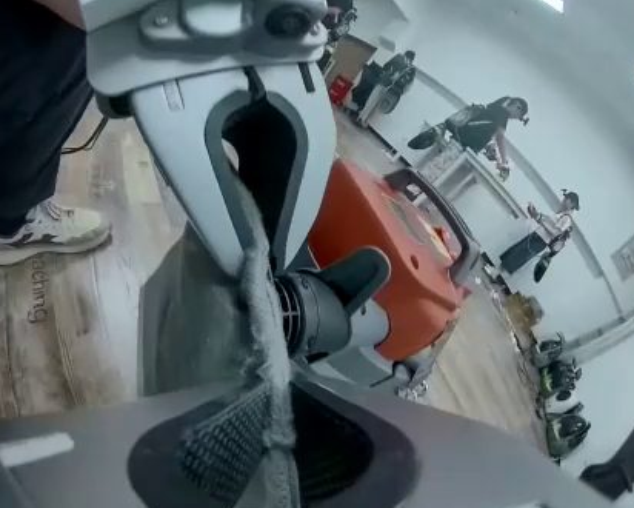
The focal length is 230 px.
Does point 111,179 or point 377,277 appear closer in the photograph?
point 377,277

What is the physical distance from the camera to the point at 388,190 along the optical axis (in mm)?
259

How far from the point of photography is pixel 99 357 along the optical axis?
0.935ft

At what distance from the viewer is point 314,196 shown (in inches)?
4.48

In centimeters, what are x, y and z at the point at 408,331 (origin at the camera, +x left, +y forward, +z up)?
(-7.6, 18.2, -6.3)

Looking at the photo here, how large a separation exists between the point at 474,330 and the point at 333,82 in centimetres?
479.2

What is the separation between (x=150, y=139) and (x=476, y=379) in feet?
5.29

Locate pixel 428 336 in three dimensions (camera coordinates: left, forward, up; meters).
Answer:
(-0.096, 0.186, -0.069)

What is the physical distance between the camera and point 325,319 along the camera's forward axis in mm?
141

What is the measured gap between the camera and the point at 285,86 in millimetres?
92

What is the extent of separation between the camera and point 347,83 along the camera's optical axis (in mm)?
3995

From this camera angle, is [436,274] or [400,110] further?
[400,110]

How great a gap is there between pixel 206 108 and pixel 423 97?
500.6 centimetres

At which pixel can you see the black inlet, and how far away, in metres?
(330, 296), 0.149 metres

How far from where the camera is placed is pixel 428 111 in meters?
3.75

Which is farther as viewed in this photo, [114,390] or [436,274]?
[114,390]

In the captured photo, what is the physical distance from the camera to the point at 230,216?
9.1 cm

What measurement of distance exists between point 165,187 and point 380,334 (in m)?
0.72
